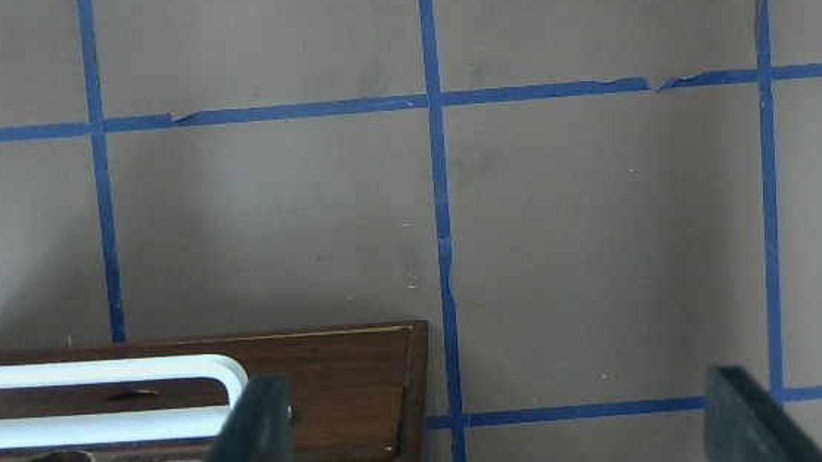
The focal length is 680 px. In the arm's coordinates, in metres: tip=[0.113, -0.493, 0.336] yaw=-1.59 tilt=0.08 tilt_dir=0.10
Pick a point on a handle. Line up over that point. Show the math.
Handle: pixel (148, 425)
Spot straight below the gripper: (464, 210)
Offset right in the picture: about -0.159 m
Offset up in the picture: about -0.083 m
Picture right, in the arm's axes = (cos(yaw), sin(yaw)) = (cos(-1.59), sin(-1.59)) = (-0.019, -1.000)
Picture up, in the arm's axes = (-sin(yaw), cos(yaw)) = (1.000, -0.019)
Move = offset right * picture right + offset up * picture up = -0.159 * (-0.019, -1.000) + (-0.083) * (1.000, -0.019) = (-0.080, 0.161) m
Goal = tip + move = (0.113, -0.493) + (-0.080, 0.161) = (0.033, -0.332) m
Length of the move = sqrt((-0.080)^2 + 0.161^2) = 0.180 m
Lined up to begin with (within 0.02 m)? 0.180 >= 0.02, so no
